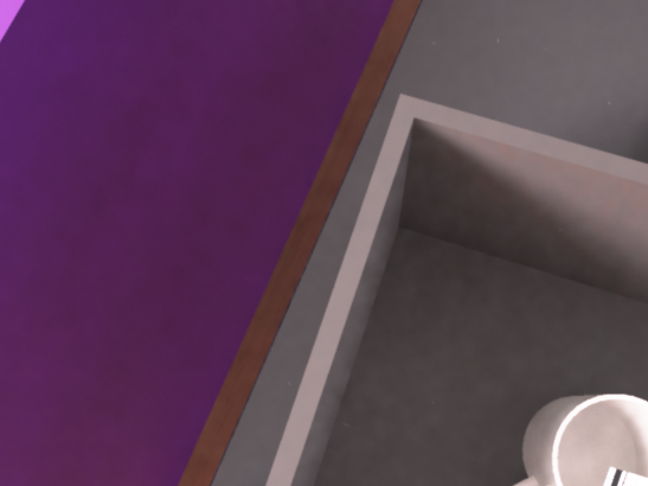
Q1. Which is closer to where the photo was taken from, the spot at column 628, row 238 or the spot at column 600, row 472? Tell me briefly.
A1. The spot at column 628, row 238 is nearer the lens.

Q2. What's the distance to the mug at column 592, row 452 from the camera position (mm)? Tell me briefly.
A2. 490 mm or so.

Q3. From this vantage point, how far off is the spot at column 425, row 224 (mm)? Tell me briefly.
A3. It's roughly 519 mm from the lens.

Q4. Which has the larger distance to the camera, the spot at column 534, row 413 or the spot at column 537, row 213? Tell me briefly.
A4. the spot at column 534, row 413

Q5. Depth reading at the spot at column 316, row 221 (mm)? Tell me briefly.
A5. It's 1303 mm away.

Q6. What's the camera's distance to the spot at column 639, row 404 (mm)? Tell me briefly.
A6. The camera is 425 mm from the spot at column 639, row 404.

